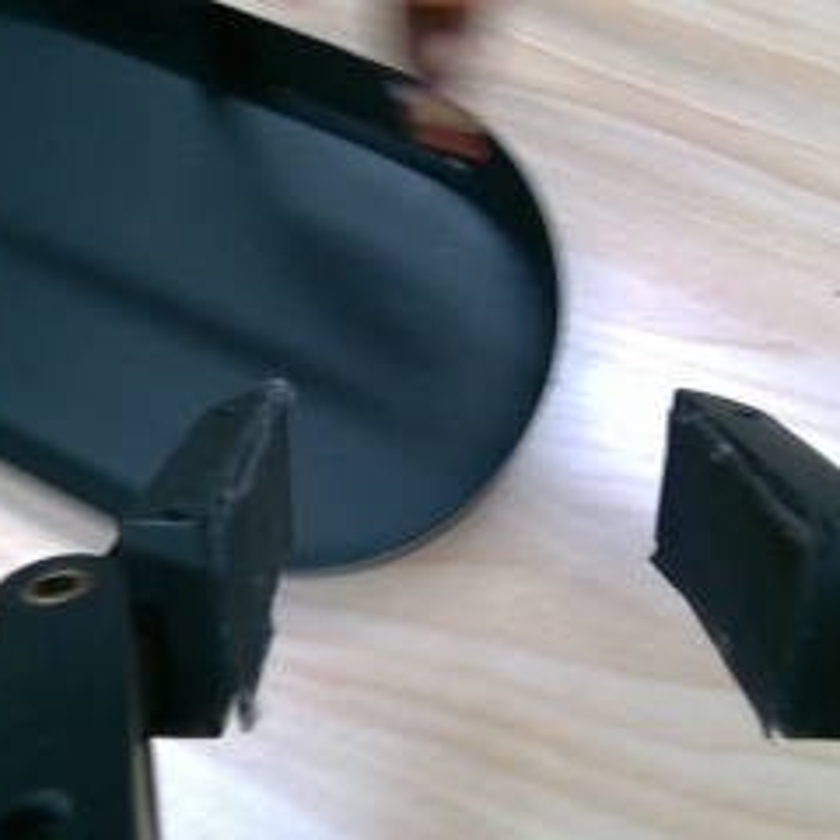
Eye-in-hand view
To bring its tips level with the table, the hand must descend 11 centimeters.
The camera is 22 centimeters above the table.
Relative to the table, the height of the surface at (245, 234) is 0 centimeters.
